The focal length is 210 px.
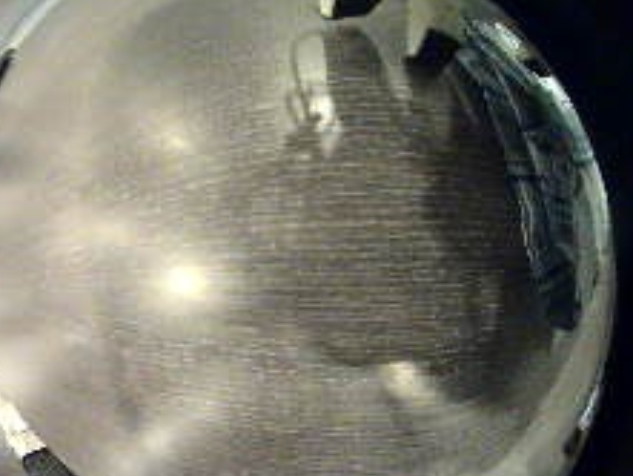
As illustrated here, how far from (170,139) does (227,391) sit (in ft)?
0.284

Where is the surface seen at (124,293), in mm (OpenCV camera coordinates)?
(-67, 18, 53)

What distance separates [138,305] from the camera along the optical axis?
53mm

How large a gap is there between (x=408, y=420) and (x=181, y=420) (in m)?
0.084

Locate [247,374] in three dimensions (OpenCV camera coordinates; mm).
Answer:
(-18, 41, 54)

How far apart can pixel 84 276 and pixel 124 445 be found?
0.334 ft

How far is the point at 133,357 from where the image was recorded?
0.052 metres

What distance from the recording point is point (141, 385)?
51 millimetres

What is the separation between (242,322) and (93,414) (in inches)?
4.83

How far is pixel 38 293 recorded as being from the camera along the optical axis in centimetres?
5.0

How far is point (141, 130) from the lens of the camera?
5.7 centimetres

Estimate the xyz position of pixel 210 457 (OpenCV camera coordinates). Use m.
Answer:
(-0.035, 0.089, 0.051)

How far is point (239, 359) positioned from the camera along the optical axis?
5.4cm

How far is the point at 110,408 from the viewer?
49 mm

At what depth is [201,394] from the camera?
53mm

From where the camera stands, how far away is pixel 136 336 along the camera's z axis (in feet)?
0.173

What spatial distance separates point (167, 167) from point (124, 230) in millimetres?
28

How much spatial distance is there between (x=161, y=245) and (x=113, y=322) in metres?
0.042
